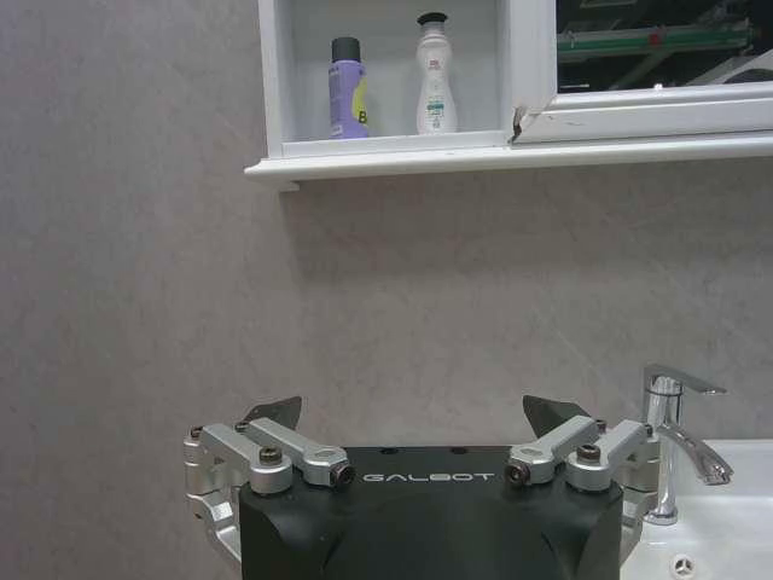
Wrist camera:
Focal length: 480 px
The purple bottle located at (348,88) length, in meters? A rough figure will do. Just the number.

0.11

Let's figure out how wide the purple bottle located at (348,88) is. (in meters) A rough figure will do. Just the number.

0.04

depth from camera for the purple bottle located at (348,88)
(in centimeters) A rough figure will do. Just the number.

55

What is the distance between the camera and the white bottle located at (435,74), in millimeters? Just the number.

558

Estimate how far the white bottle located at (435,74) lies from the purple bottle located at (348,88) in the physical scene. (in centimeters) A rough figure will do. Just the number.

10

